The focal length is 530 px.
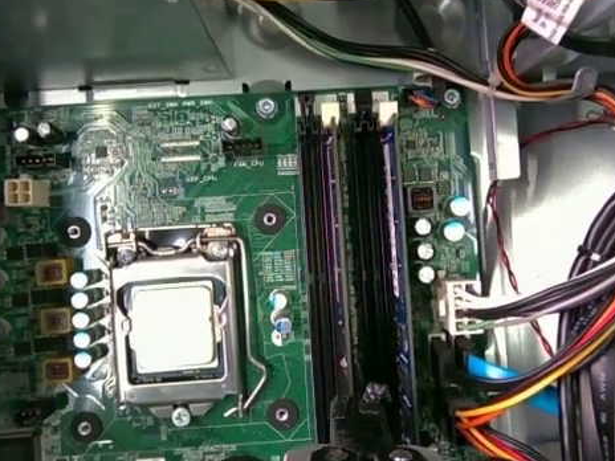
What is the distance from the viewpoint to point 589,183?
0.221 metres

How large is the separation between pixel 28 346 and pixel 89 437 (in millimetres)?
42

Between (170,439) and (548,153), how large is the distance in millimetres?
193

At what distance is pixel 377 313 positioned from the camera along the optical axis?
199 mm

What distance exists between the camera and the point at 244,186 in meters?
0.205

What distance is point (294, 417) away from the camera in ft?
0.669

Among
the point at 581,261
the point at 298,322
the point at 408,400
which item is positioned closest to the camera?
the point at 581,261

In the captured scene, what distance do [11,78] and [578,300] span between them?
0.212 meters

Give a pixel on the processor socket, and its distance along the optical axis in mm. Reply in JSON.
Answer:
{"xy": [174, 326], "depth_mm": 199}

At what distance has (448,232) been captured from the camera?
19.7 centimetres

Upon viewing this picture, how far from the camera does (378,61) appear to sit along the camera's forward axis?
0.200 meters

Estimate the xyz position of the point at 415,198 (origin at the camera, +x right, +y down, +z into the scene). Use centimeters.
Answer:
(4.1, -1.2, 19.7)

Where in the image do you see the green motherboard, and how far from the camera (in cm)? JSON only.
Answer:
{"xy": [168, 154], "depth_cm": 20.5}

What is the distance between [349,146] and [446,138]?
40 millimetres

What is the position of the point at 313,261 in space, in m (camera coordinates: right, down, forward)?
(0.002, 0.012, 0.201)

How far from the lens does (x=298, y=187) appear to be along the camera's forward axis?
0.671ft

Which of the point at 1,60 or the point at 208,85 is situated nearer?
the point at 1,60

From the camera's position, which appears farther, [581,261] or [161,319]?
[161,319]

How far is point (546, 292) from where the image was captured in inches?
6.20
